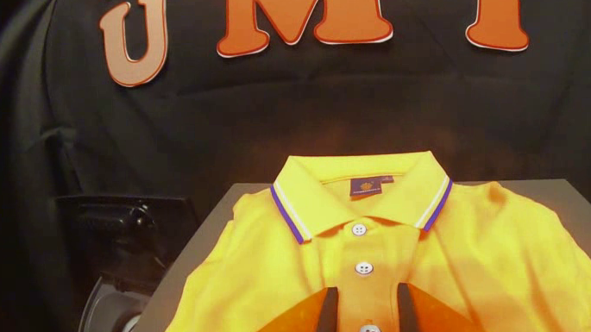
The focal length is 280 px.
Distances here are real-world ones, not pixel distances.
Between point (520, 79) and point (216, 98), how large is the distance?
27.09 inches

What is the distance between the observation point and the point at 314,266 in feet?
0.561

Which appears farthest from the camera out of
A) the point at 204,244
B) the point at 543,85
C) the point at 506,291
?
the point at 543,85

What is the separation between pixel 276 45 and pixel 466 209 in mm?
512

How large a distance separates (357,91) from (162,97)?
0.494 meters

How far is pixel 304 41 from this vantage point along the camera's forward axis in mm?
524

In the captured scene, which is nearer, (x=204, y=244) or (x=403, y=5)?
(x=204, y=244)

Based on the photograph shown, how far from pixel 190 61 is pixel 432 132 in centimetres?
58.8

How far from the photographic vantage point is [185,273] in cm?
20.4

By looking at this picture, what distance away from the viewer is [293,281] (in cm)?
16.0

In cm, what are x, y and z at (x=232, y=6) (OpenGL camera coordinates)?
(-16.2, 38.9, -50.9)

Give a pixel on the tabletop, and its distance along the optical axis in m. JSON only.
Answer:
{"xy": [589, 209], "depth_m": 0.149}

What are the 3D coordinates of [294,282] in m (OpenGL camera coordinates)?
(-0.004, -0.081, -0.160)

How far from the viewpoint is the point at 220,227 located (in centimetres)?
25.9

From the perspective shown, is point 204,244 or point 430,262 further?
point 204,244

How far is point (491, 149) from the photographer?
0.538 m

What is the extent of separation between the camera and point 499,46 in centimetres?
42.3

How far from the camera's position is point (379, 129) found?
1.915 ft
